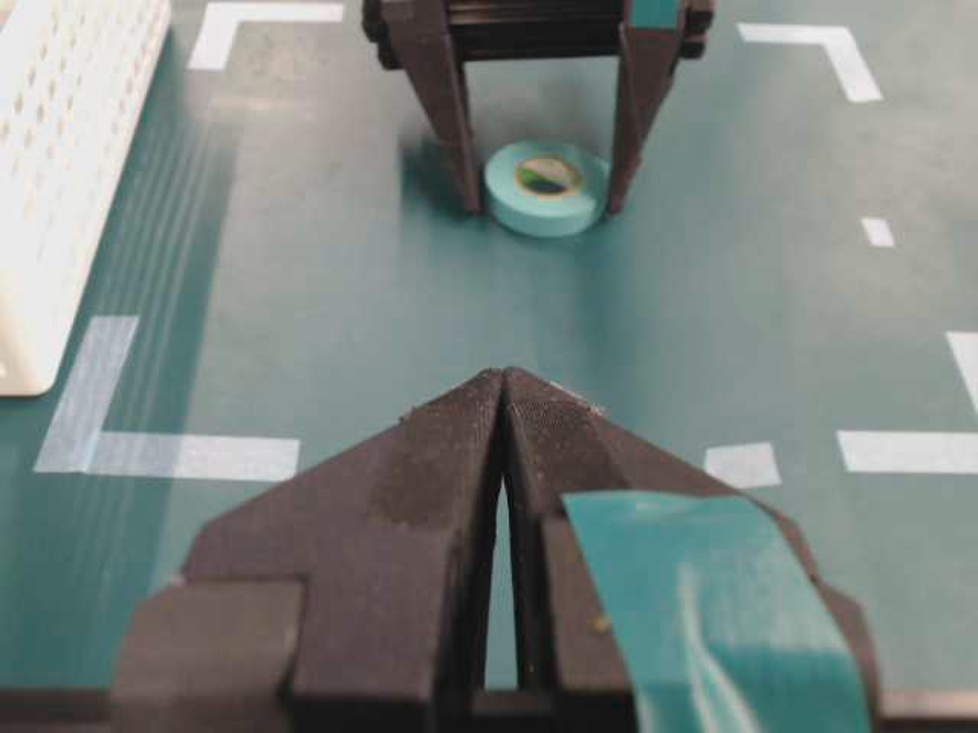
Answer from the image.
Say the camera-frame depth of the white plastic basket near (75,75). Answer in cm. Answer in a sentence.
The camera's distance to the white plastic basket near (75,75) comes out to 35.5 centimetres.
